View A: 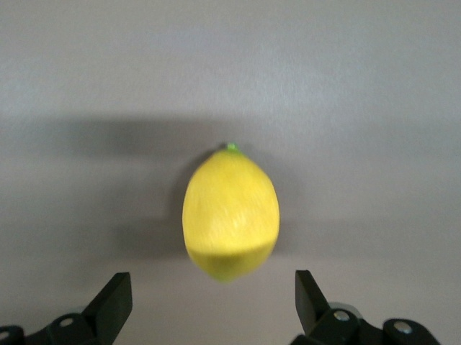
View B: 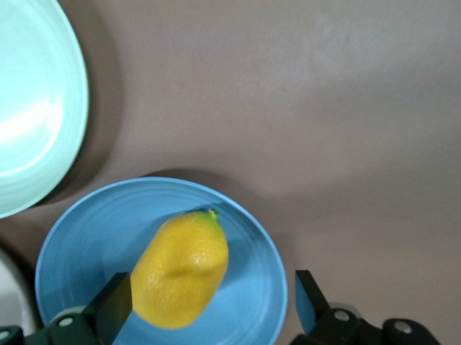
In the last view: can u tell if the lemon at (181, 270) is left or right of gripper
left
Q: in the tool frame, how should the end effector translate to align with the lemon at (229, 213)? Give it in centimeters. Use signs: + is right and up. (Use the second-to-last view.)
(0.9, 3.8)
